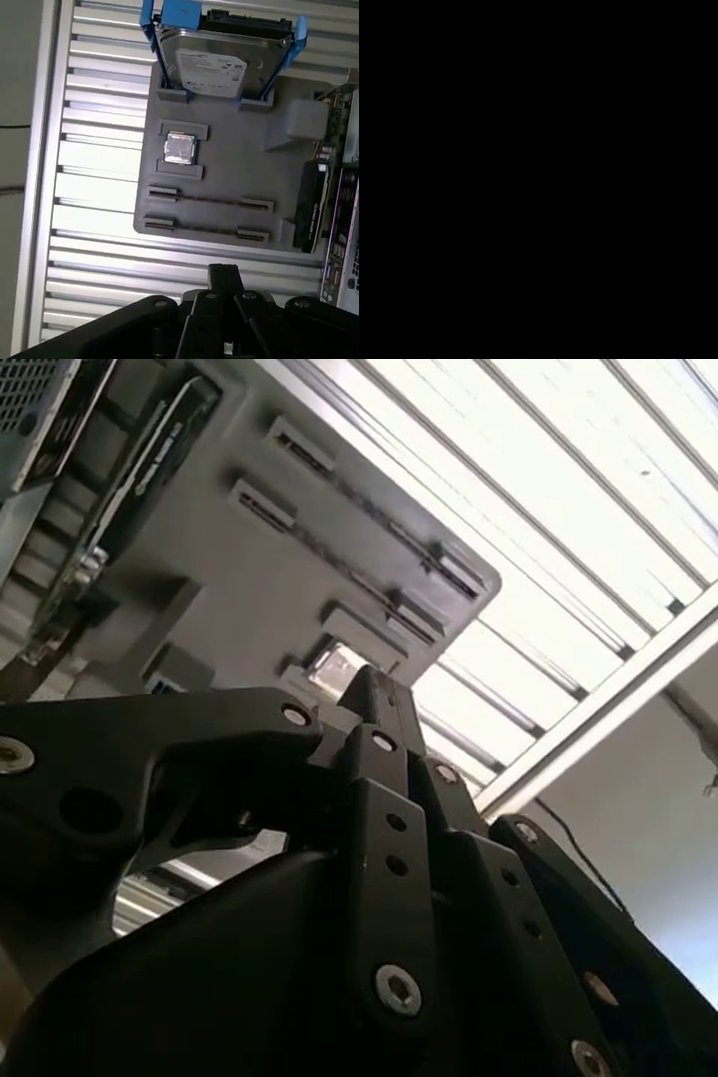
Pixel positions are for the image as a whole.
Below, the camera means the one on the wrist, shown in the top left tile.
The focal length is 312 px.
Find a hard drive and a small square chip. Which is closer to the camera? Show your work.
Hard drive: pixel (220, 66), depth ≈ 26.4 cm
Small square chip: pixel (181, 148), depth ≈ 35.3 cm
Compare the depths: 26.4 < 35.3
Answer: hard drive
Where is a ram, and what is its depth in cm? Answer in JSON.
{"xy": [208, 200], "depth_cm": 36.4}
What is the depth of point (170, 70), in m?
0.292
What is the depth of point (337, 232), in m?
0.351
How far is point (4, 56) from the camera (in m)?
1.163
